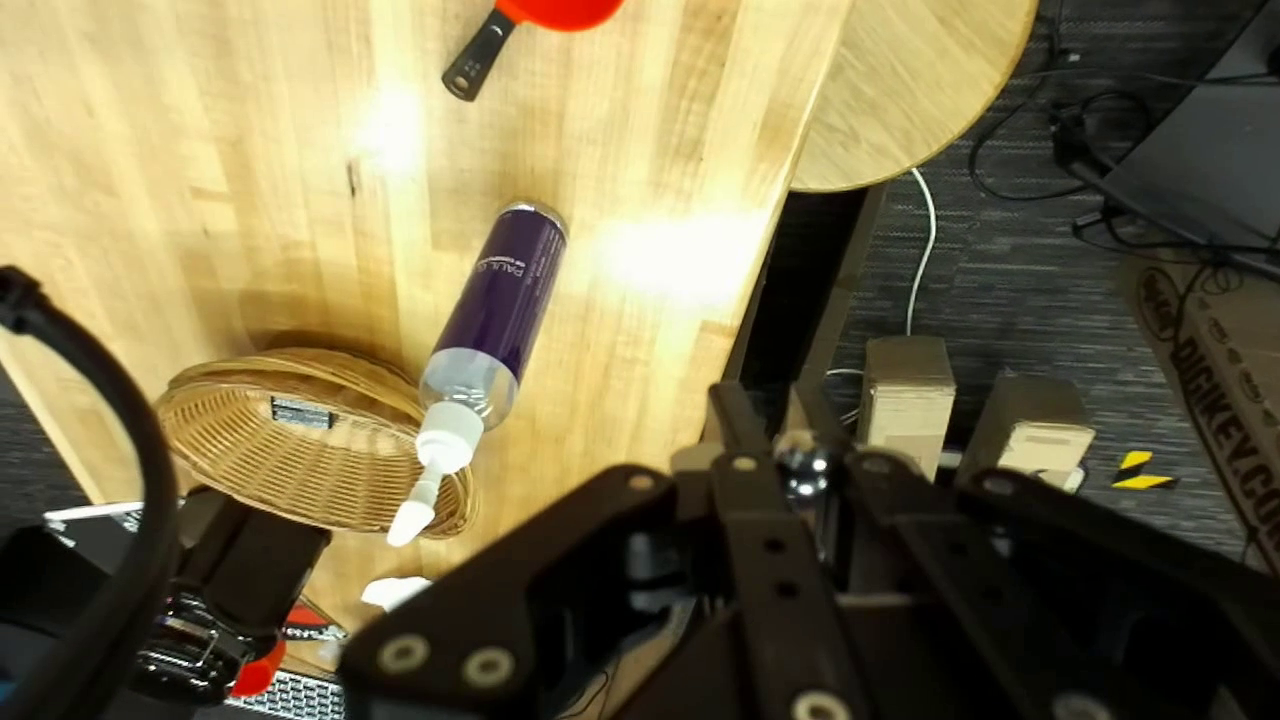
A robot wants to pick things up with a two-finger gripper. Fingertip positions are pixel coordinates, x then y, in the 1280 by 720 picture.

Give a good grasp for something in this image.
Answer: [[395, 448], [475, 473]]

